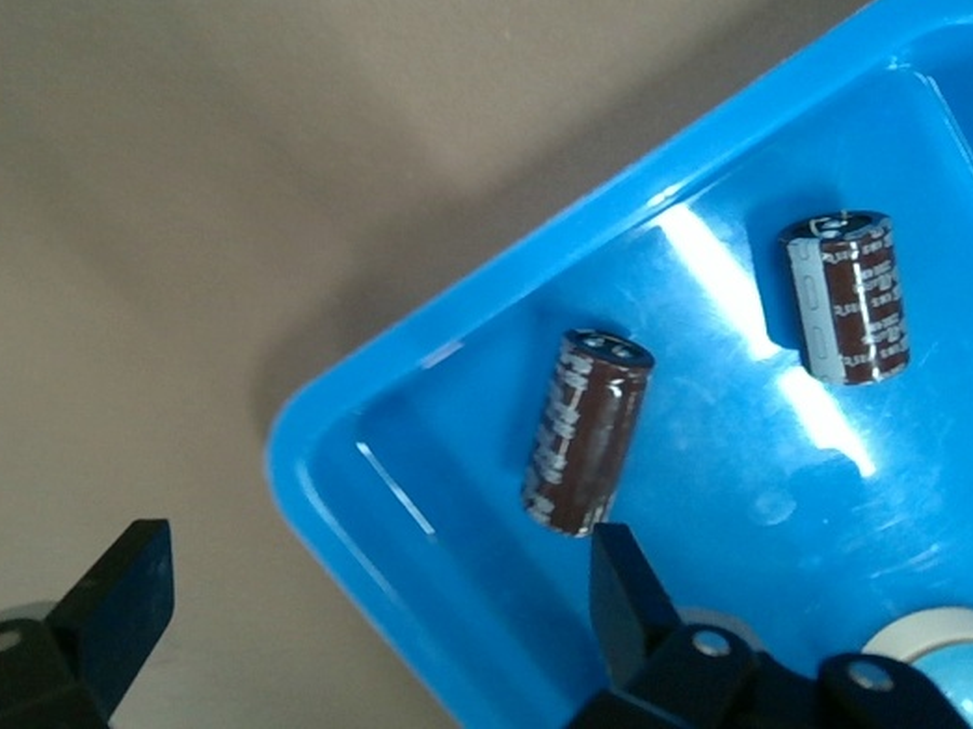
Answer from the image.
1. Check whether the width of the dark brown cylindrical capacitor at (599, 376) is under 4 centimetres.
Yes.
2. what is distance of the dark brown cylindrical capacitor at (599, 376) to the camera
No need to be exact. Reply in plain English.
From where the picture was taken, the dark brown cylindrical capacitor at (599, 376) is about 21 centimetres away.
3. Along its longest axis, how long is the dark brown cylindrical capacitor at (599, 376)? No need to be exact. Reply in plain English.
The real-world length of the dark brown cylindrical capacitor at (599, 376) comes to approximately 6 centimetres.
